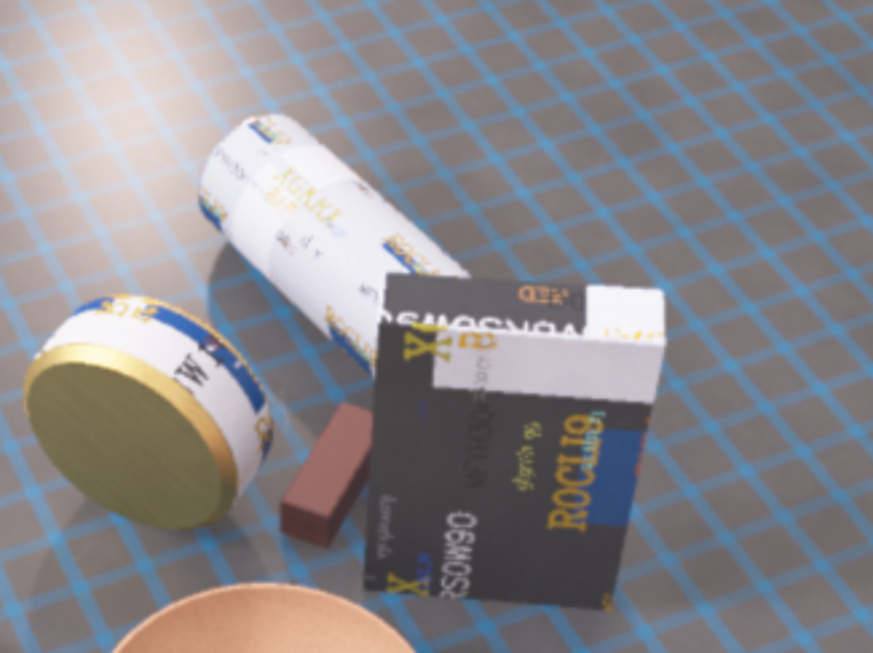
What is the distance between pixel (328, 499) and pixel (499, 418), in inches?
3.8 inches.
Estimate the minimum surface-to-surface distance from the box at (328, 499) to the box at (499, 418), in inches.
0.4 inches.
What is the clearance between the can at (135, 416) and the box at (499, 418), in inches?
1.4 inches.
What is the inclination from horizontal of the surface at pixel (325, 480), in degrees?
0°.
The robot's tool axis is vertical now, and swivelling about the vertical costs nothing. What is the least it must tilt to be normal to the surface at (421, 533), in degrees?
90°.
